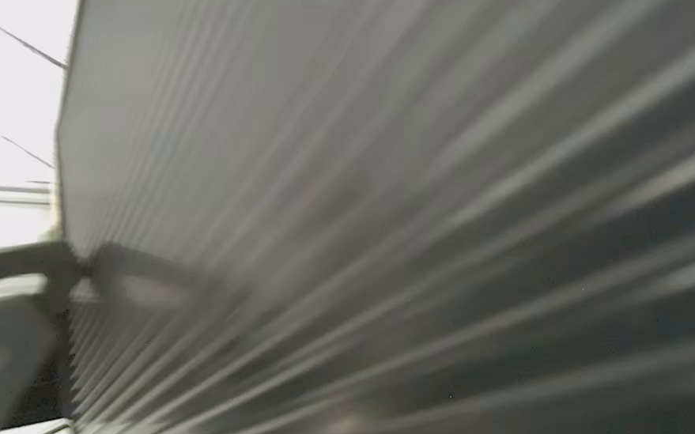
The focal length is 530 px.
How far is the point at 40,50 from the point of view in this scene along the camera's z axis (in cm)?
66.3

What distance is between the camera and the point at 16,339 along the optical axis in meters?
0.135

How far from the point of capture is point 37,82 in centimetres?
70.6

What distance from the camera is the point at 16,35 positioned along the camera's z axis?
0.637 metres

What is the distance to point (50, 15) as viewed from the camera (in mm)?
619
